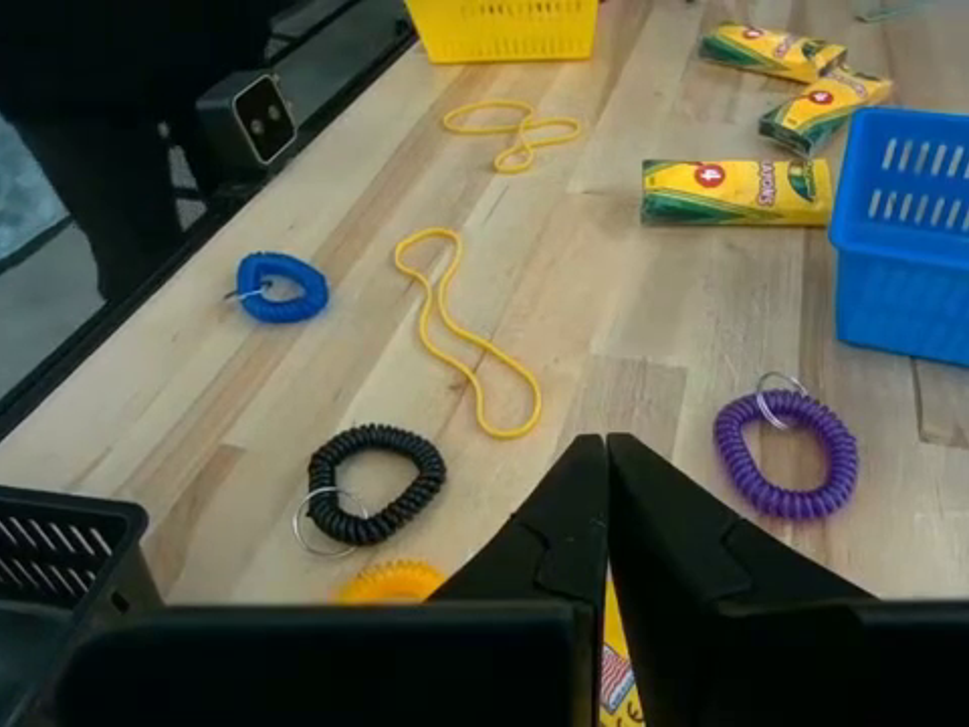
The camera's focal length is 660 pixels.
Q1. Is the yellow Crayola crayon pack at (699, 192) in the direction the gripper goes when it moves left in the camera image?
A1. no

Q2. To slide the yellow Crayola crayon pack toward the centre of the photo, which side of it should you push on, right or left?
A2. right

